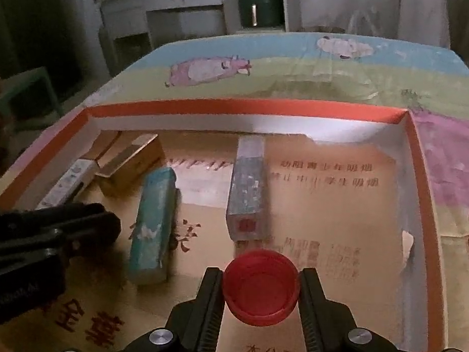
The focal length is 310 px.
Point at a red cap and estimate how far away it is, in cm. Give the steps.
Location: (262, 286)
Opposite edges: (261, 249), (261, 325)
Apparent span = 325 − 249 = 76 px
True span ≈ 3.1 cm
Depth = focal length × true span ÷ apparent span = 310 × 3.1 ÷ 76 = 12.6 cm
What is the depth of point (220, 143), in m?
0.245
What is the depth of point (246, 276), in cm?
11.9
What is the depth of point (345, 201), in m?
0.186
